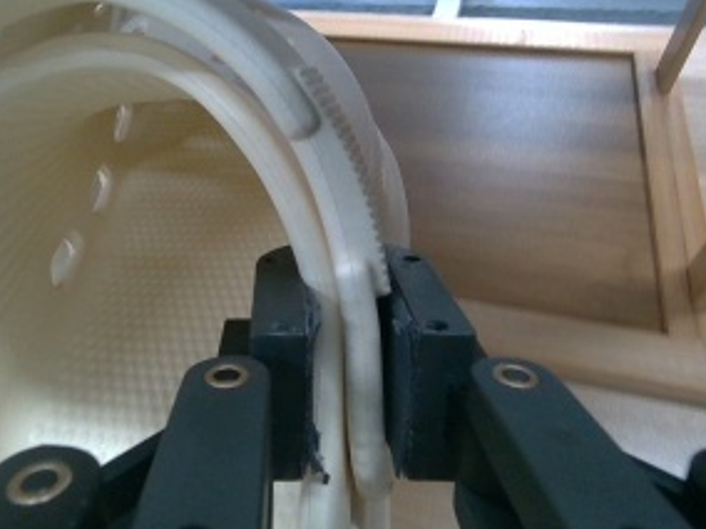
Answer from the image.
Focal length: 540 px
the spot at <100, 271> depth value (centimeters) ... 16.4
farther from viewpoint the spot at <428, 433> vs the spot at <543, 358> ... spot at <543, 358>
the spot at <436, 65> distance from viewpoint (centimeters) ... 33.1
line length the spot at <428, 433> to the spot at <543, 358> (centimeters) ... 14.4
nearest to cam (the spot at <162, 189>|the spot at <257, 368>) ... spot at <257, 368>
